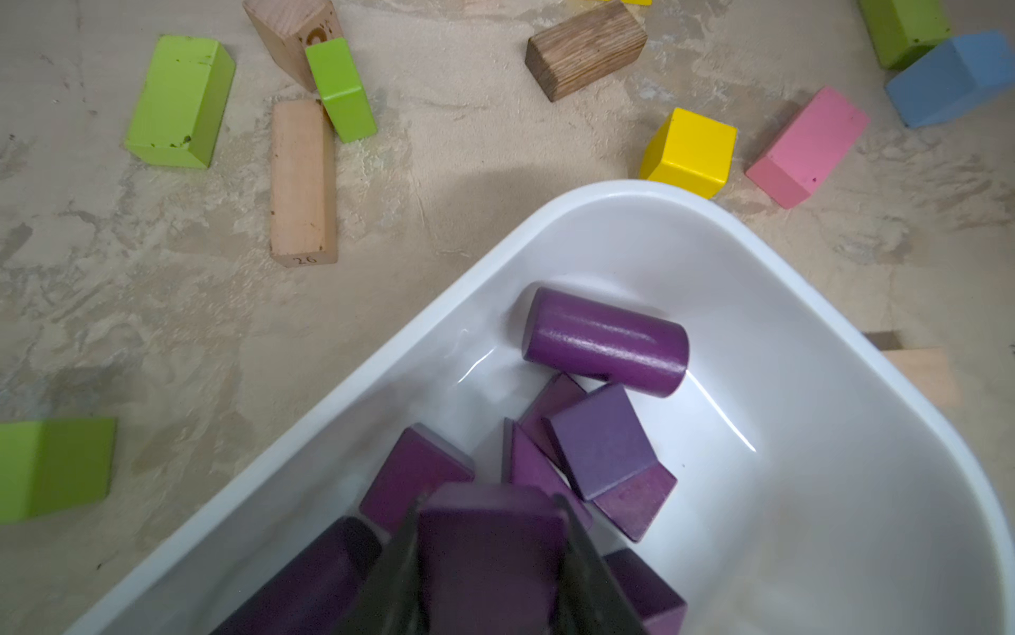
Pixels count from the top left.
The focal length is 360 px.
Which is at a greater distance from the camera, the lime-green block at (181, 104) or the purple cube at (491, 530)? The lime-green block
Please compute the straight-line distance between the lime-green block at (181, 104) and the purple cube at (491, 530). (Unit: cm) 21.7 cm
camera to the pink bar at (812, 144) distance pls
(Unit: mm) 179 mm
